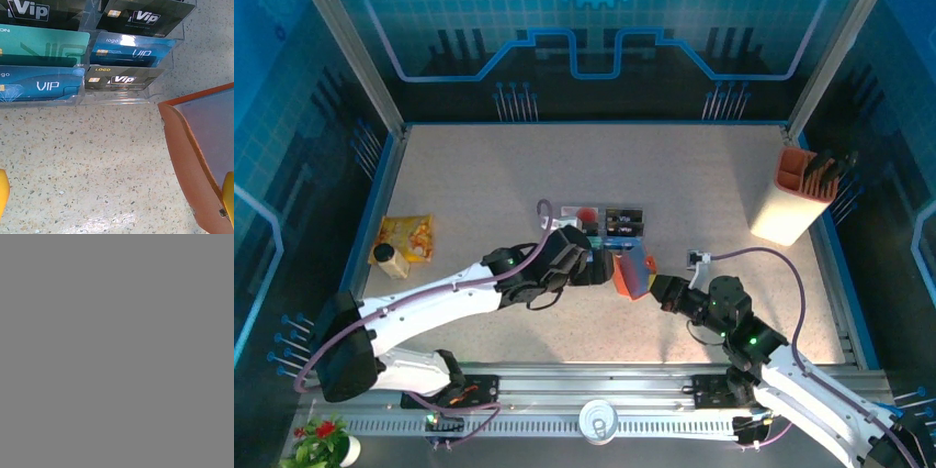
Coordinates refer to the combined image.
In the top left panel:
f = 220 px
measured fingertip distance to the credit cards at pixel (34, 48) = 5.4 in
